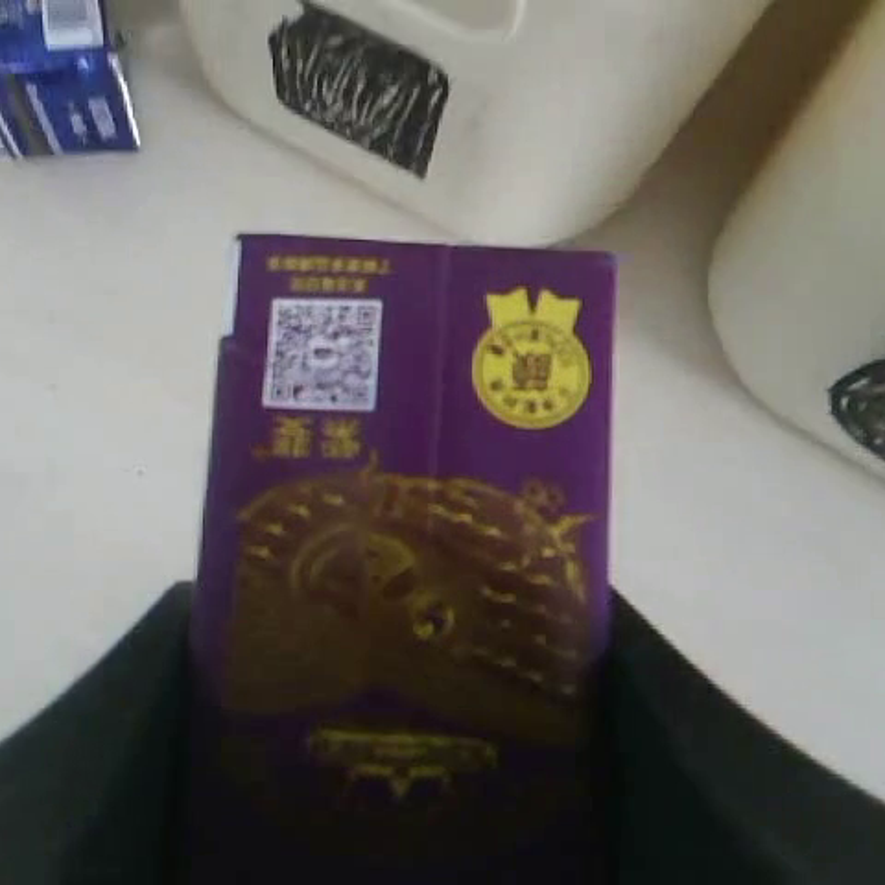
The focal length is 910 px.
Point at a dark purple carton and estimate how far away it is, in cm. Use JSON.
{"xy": [401, 622], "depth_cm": 9.3}
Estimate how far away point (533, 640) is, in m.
0.093
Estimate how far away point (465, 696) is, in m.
0.091
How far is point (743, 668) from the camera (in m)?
0.255
